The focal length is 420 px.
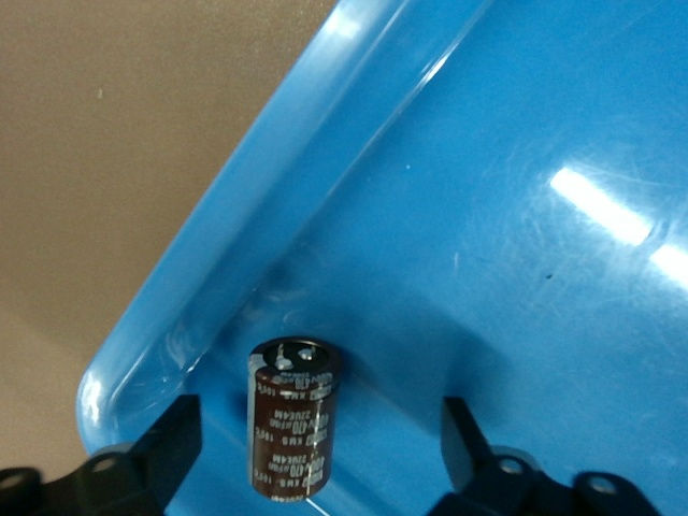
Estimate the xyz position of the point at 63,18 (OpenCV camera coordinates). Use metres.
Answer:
(-0.093, -0.080, 0.136)

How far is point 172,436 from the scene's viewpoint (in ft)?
0.42

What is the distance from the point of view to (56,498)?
0.10 meters

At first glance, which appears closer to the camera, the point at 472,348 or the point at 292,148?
the point at 292,148

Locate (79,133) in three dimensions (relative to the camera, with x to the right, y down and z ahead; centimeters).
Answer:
(-9.5, -4.5, 14.6)

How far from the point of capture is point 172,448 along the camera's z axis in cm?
12.7

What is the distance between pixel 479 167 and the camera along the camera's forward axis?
0.402 feet

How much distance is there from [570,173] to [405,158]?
0.05m

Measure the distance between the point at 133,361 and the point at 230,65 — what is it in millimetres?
98

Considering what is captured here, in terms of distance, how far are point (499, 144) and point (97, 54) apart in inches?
5.23

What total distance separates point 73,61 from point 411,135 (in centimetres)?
11.6

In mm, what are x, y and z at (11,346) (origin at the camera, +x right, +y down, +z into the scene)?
(-144, 36, 177)

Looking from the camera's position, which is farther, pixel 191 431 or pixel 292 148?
pixel 191 431

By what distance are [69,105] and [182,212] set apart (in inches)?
2.10

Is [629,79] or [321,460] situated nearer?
[629,79]

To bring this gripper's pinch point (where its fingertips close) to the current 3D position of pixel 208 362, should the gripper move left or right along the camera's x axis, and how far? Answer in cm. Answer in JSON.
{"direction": "left", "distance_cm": 4.2}

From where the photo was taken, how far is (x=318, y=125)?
100 millimetres

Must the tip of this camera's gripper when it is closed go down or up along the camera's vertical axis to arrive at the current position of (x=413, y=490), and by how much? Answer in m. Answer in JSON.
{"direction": "down", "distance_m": 0.025}

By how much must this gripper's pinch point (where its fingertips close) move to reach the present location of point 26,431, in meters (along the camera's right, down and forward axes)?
(-0.136, 0.015, 0.025)

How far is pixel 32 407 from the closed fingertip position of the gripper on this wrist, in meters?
0.13

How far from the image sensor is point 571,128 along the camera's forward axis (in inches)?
4.57

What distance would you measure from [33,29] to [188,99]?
5.8 centimetres

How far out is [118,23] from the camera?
0.437 ft

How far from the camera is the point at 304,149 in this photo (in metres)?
0.10

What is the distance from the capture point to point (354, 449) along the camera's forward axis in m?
0.16
